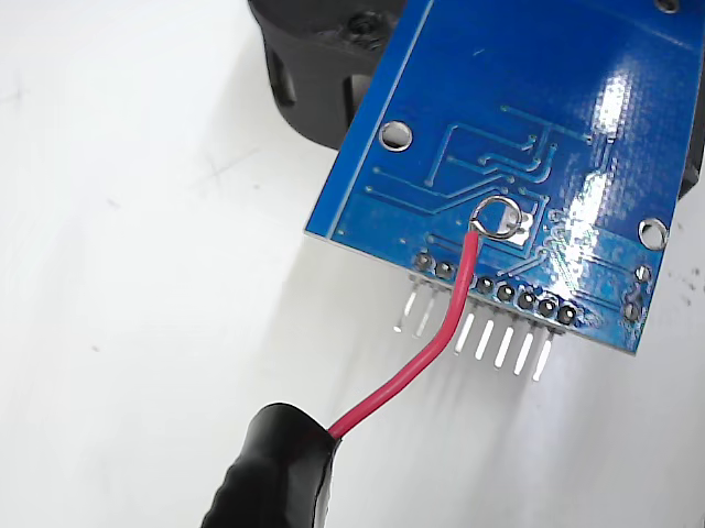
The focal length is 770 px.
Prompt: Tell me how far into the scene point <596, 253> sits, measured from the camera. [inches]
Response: ~7.0 inches

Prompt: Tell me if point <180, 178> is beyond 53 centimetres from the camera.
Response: no

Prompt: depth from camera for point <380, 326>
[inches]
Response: ~10.1 inches

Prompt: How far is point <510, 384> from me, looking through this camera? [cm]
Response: ~24.9 centimetres

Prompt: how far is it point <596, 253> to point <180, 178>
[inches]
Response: ~6.4 inches

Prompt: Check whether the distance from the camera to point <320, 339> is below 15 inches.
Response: yes

